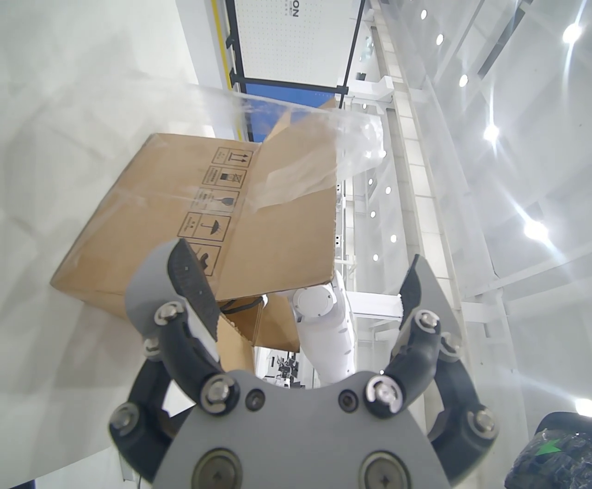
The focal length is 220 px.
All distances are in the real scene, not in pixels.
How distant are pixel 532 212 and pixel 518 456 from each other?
17.830 feet

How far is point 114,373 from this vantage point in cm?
27.8

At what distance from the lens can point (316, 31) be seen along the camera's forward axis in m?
1.749

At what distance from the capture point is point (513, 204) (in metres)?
4.255

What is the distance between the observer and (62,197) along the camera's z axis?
196mm

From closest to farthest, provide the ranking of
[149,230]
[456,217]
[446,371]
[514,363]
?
[446,371] < [149,230] < [514,363] < [456,217]

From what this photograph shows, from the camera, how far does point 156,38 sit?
0.282m

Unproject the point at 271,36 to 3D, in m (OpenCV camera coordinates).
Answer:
(-0.269, -1.791, 1.810)

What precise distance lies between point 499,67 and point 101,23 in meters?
6.910

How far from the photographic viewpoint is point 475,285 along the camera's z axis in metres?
5.024

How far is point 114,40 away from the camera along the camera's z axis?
0.220 m

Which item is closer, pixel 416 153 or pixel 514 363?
pixel 514 363

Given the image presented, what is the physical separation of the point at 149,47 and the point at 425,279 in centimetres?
41.9

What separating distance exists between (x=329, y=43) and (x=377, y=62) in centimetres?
676.9

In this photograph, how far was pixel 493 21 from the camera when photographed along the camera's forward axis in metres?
3.979

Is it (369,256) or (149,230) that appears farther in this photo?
(369,256)

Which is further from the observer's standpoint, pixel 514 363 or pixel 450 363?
pixel 514 363

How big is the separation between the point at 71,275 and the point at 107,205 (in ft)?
0.274

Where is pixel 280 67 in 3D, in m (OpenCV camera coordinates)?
(-0.211, -1.671, 2.029)

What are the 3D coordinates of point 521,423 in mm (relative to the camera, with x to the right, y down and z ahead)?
(3871, 3176, 3380)

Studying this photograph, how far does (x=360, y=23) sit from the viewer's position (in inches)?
65.24

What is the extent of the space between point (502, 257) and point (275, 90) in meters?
5.391

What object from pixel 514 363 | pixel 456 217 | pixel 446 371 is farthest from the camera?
pixel 456 217
